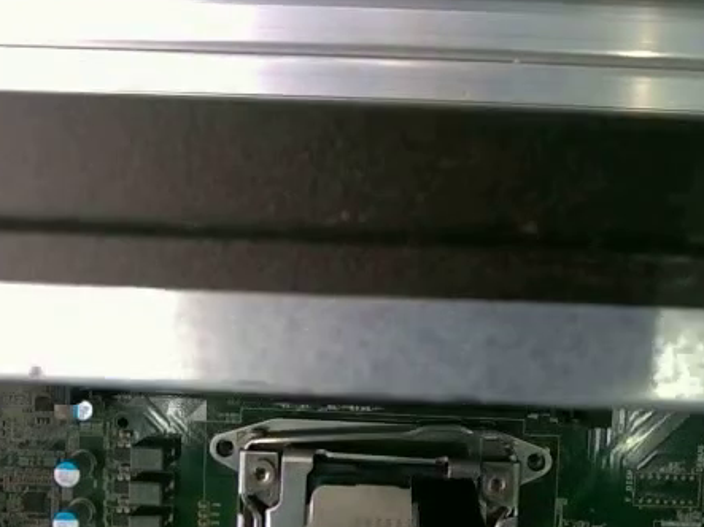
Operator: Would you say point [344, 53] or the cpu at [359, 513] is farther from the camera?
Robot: That would be point [344, 53].
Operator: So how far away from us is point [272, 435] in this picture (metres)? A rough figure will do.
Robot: I'd estimate 0.19 m.
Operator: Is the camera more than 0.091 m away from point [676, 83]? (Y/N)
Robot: Y
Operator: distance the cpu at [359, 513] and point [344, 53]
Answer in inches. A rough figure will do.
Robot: Best guess: 6 in.
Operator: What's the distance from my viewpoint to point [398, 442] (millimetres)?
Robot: Somewhere near 188 mm.
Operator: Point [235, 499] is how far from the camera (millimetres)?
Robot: About 195 mm from the camera.
